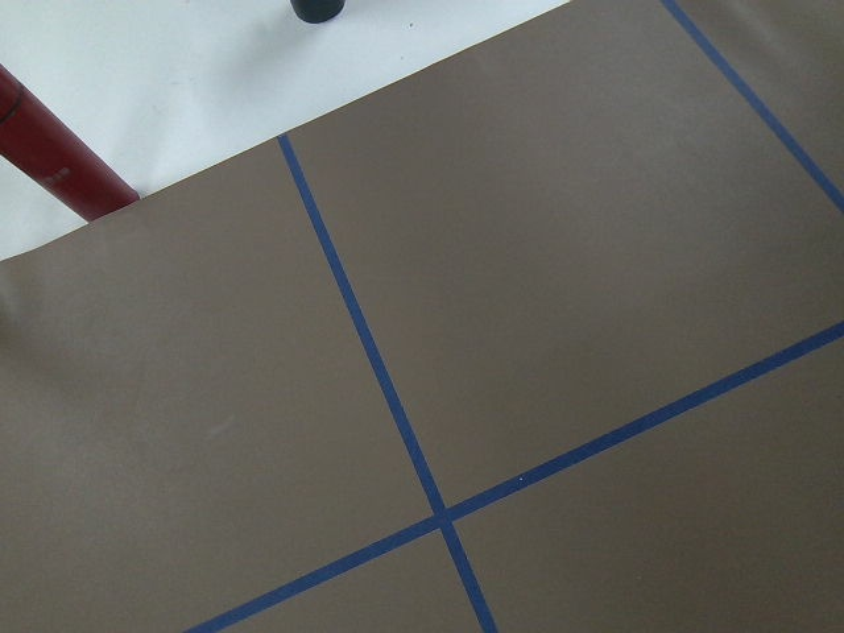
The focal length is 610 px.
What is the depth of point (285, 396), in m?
0.509
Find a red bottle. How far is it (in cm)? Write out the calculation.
Pixel: (36, 141)
Opposite edges: (28, 174), (70, 130)
Size in pixels = √((70 − 28)² + (174 − 130)²) = 61 px
Real size ≈ 5.4 cm
Depth = focal length × real size ÷ size in pixels = 610 × 5.4 ÷ 61 = 54.0 cm
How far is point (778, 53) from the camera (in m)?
0.555
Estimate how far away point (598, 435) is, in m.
0.462
